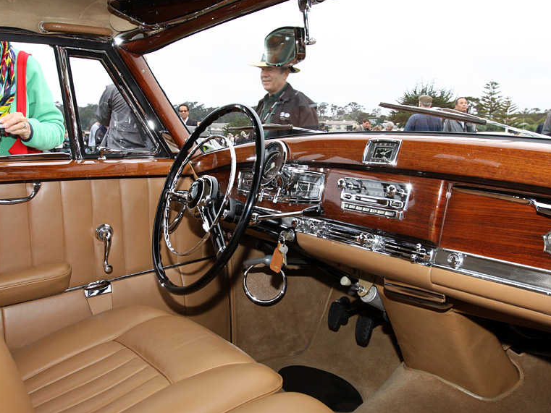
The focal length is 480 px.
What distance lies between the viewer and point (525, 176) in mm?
1060

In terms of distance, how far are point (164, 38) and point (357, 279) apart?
51.9 inches

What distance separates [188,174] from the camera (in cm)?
213

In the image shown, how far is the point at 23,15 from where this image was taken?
1766mm

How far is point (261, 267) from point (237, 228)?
78cm

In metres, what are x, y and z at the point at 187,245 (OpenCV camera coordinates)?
(-0.41, 0.18, 2.20)

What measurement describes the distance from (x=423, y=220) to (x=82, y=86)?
1.55 meters

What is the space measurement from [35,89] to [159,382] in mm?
1385

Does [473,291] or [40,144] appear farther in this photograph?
[40,144]

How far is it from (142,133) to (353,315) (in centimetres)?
128

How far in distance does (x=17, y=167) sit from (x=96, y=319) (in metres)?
0.65

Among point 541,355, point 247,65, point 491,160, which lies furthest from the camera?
point 247,65

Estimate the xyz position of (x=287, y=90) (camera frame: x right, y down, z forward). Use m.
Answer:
(0.05, -0.48, 2.01)

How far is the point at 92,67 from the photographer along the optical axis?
82.5 inches

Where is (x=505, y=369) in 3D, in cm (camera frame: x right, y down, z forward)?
(80, 57, 168)

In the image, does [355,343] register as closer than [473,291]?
No

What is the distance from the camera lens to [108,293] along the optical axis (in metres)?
1.94

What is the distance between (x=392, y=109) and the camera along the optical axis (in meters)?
1.64

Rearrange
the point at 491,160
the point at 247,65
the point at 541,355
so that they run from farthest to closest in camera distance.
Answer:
the point at 247,65 > the point at 541,355 > the point at 491,160

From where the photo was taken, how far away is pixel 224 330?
2.25 meters

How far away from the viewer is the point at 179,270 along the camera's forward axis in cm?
215

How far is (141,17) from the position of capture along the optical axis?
1939 mm

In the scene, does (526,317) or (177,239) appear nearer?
(526,317)
